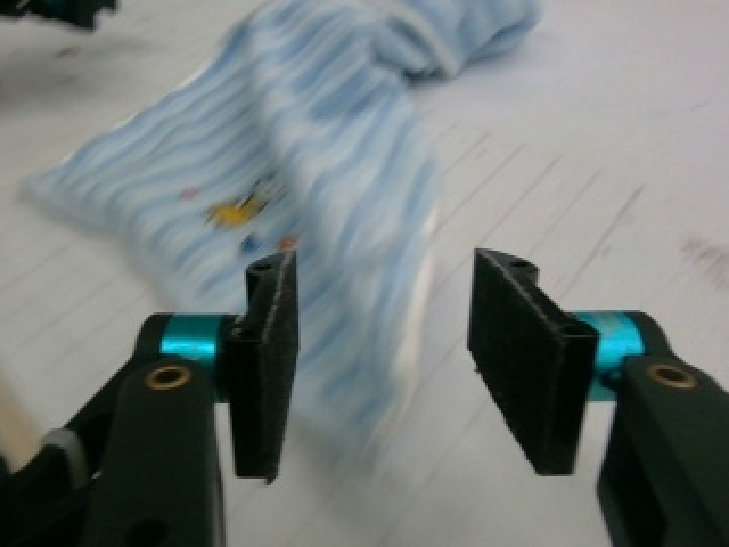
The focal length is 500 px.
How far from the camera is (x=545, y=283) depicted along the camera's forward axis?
0.646 feet

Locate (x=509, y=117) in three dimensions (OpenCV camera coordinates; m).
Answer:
(0.078, -0.085, 0.275)

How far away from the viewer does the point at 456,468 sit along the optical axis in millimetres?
152

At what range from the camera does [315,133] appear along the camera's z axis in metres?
0.260

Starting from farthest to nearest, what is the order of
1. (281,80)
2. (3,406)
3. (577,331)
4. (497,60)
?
1. (497,60)
2. (281,80)
3. (3,406)
4. (577,331)

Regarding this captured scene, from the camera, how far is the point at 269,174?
10.13 inches

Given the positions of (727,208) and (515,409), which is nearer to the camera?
(515,409)

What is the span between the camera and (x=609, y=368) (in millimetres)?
77

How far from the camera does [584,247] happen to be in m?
0.208

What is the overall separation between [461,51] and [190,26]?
233 millimetres

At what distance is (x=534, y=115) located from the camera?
0.903 feet

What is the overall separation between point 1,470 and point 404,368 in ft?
0.448

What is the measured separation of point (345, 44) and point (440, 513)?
0.835ft

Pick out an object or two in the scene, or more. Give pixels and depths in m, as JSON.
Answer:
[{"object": "towel", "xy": [331, 147], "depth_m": 0.253}]

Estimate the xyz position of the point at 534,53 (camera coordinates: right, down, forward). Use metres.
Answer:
(0.108, -0.141, 0.322)

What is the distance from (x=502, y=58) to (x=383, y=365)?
0.237 meters

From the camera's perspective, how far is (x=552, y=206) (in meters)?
0.226

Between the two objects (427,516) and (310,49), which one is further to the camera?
(310,49)
